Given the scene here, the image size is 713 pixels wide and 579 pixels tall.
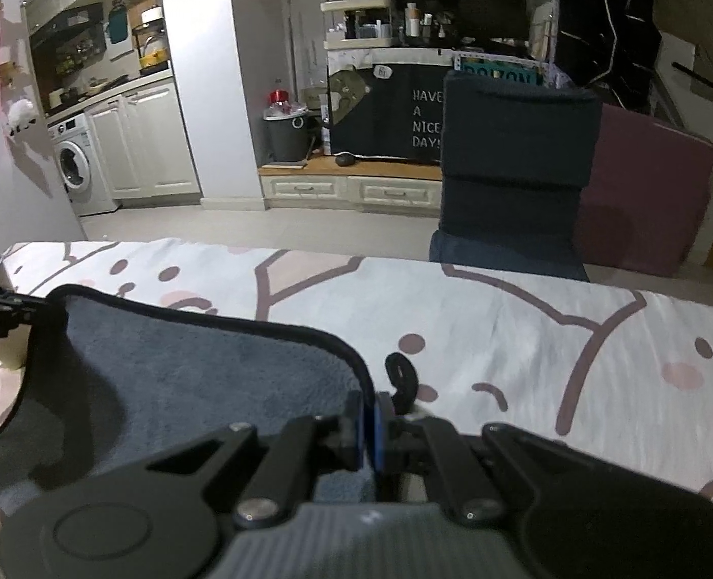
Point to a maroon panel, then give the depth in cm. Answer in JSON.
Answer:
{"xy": [645, 192], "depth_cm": 122.7}

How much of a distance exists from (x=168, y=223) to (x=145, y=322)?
218.0 cm

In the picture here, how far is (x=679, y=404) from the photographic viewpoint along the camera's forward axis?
0.196 metres

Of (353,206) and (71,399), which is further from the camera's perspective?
(353,206)

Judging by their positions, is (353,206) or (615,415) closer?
(615,415)

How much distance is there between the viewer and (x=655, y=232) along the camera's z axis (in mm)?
1330

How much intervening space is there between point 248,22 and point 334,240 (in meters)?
1.256

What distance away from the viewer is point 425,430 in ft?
0.293

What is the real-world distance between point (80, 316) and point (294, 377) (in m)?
0.183

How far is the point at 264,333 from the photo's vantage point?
19.9cm

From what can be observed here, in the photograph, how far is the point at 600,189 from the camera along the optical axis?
1.282 meters

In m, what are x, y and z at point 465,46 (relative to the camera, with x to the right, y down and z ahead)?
(0.526, -1.223, 1.545)

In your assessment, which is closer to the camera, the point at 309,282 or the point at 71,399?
the point at 71,399

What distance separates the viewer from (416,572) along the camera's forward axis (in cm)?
4.0

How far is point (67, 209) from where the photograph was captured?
925 millimetres

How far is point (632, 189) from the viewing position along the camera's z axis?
123.9 centimetres

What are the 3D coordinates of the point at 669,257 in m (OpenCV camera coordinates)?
(1.532, -0.190, 1.388)

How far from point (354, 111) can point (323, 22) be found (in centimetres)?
67.2
